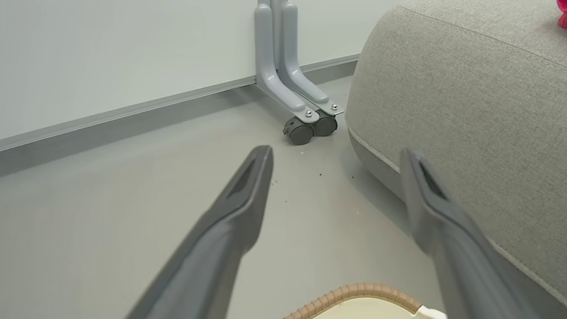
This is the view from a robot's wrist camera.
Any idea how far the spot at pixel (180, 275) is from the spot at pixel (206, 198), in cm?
49.5 centimeters
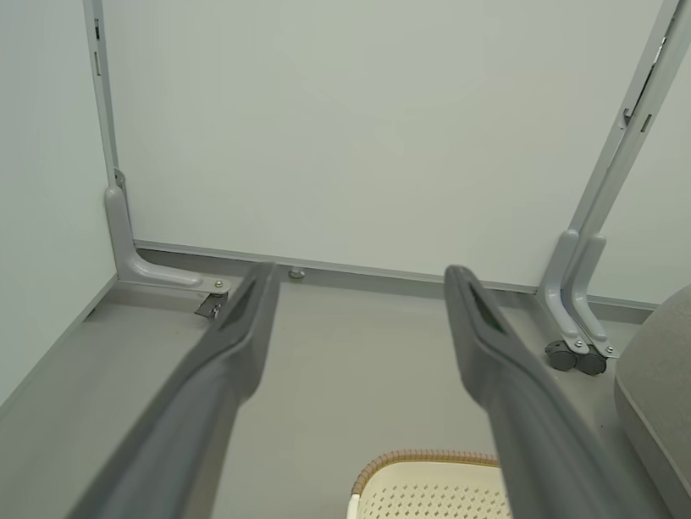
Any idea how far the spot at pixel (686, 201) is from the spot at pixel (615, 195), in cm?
16.6 centimeters
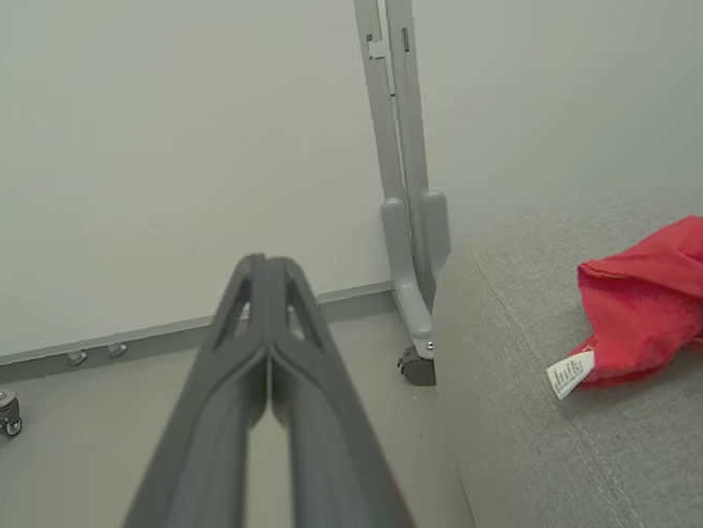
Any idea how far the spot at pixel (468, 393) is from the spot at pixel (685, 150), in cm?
68.7 centimeters
